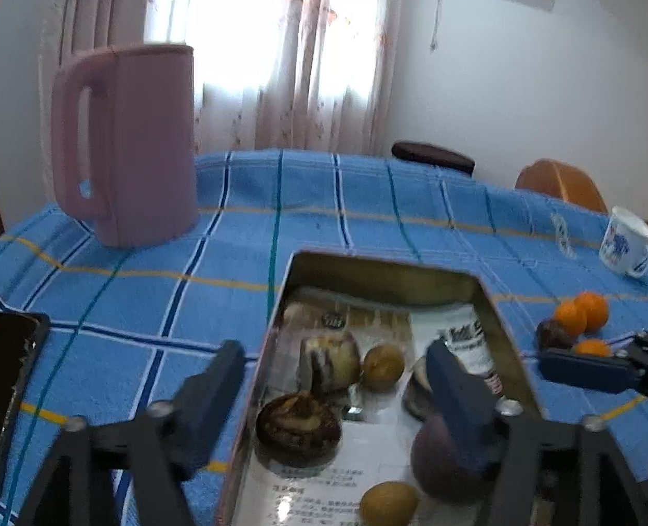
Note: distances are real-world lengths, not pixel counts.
distance from pixel (498,435) to pixel (107,306) ... 0.27 metres
pixel (209,43) depth from viewpoint ... 0.86 metres
pixel (247,82) z distance from camera ... 1.10 metres
closest to lens, pixel (107,306) or pixel (359,60) ... pixel (107,306)
